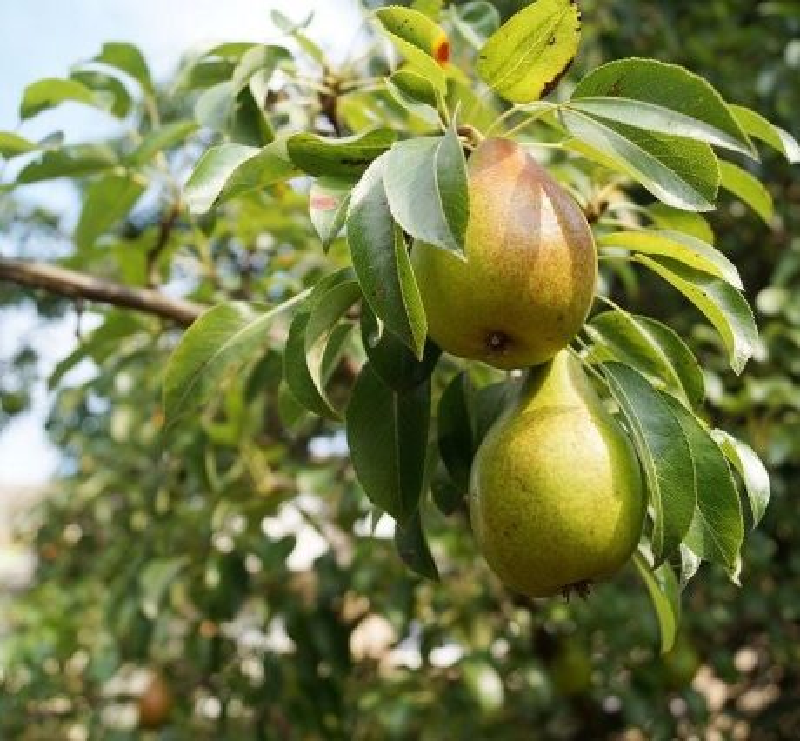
Input: The pear near x=557, y=487: how wide?
Output: Just about 0.065 meters.
Input: How long does the pear near x=557, y=487 measure from end to end?
Output: It's about 0.092 meters long.
Input: The green leaf near x=385, y=260, length end to end?
Output: Best guess, 0.068 meters.
